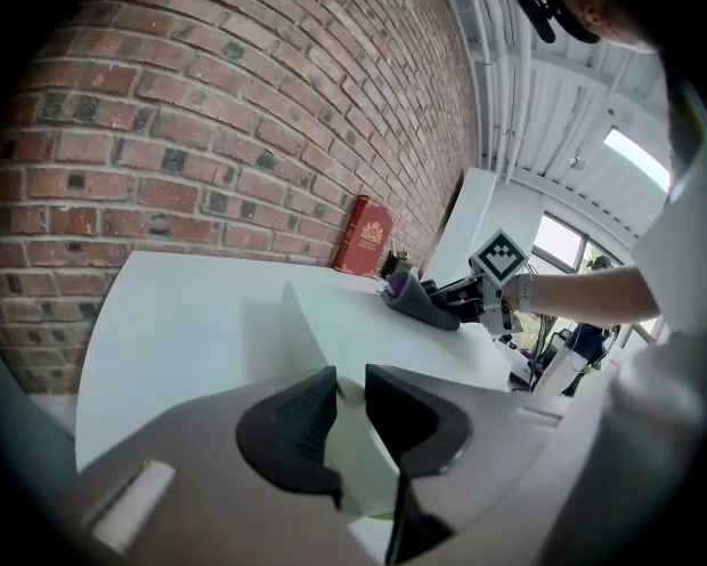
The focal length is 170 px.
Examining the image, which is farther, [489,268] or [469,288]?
[469,288]

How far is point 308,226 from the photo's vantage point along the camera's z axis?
47.3 cm

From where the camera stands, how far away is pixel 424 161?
2.532 ft

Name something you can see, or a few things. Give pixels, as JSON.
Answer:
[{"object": "board", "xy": [379, 330]}]

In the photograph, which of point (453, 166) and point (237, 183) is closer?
point (237, 183)

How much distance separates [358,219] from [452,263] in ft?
4.053

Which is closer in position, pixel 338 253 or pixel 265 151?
pixel 265 151

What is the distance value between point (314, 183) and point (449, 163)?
1.226m

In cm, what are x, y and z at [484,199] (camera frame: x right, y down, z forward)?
(116.4, -74.9, 123.1)

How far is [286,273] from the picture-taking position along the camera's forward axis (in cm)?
40.7

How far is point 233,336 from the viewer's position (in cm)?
17.0

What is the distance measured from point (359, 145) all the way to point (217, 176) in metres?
0.413

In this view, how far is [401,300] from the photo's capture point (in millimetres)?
271

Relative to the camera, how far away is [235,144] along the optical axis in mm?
237

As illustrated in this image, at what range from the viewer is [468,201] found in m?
1.314

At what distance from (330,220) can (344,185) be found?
12.2 cm

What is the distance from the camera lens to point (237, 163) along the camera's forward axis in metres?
0.262

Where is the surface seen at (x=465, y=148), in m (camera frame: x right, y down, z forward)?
(1.050, -1.253, 1.195)
